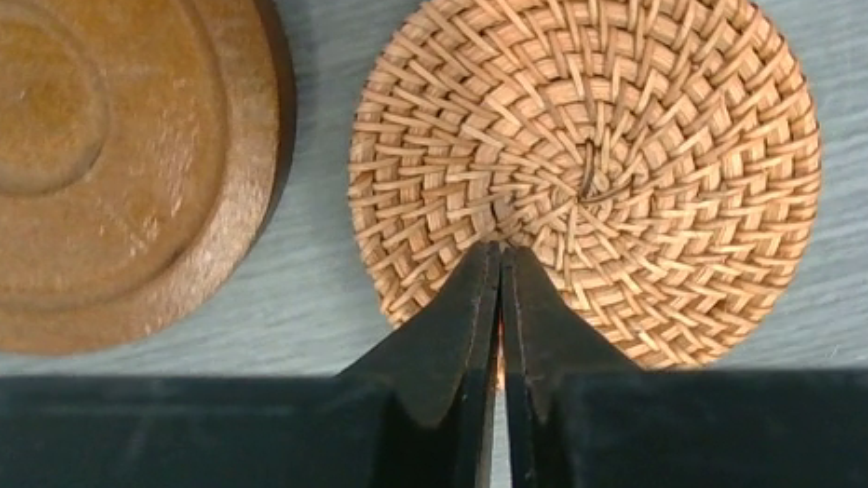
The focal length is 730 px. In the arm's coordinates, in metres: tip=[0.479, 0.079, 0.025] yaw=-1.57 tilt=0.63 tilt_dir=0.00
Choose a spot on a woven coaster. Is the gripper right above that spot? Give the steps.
Woven coaster: pixel (591, 105)
Going straight down, the gripper lands at: (499, 245)
Gap right in the image ≈ 0.018 m
Gap up in the image ≈ 0.032 m
Image right, in the arm's axes = (cos(yaw), sin(yaw)) = (cos(-1.57), sin(-1.57)) = (0.001, -1.000)
Image up, in the arm's axes = (-sin(yaw), cos(yaw)) = (1.000, 0.001)
Move = gap right × image right + gap up × image up = 0.018 × (0.001, -1.000) + 0.032 × (1.000, 0.001) = (0.032, -0.018) m
Target = tip + move = (0.479, 0.079) + (0.032, -0.018) = (0.511, 0.061) m
Length of the move = √(0.032² + (-0.018)²) = 0.037 m
Lined up (within 0.02 m)? 0.037 ≥ 0.02, so no
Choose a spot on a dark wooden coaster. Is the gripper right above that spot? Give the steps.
Dark wooden coaster: pixel (112, 120)
Going straight down, the gripper lands at: (499, 245)
Gap right in the image ≈ -0.075 m
Gap up in the image ≈ 0.030 m
Image right, in the arm's axes = (cos(yaw), sin(yaw)) = (cos(-1.57), sin(-1.57)) = (0.001, -1.000)
Image up, in the arm's axes = (-sin(yaw), cos(yaw)) = (1.000, 0.001)
Move = gap right × image right + gap up × image up = -0.075 × (0.001, -1.000) + 0.030 × (1.000, 0.001) = (0.030, 0.075) m
Target = tip + move = (0.479, 0.079) + (0.030, 0.075) = (0.509, 0.154) m
Length of the move = √(0.030² + 0.075²) = 0.081 m
Lined up (within 0.02 m)? 0.081 ≥ 0.02, so no
